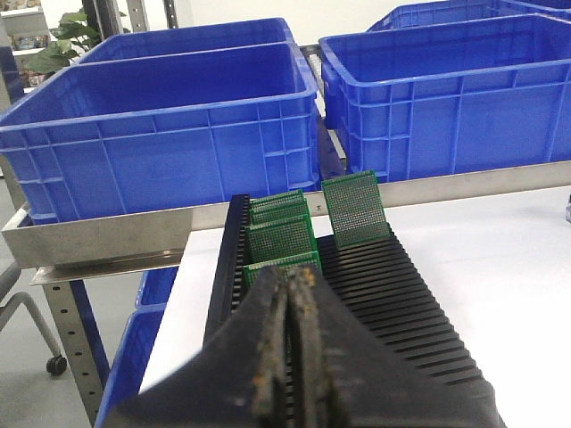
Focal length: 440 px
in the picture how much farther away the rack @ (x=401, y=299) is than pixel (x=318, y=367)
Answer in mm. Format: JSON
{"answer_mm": 300}
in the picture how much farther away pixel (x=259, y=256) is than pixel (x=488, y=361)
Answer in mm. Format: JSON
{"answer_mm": 65}
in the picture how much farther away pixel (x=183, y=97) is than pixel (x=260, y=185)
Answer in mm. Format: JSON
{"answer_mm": 231}
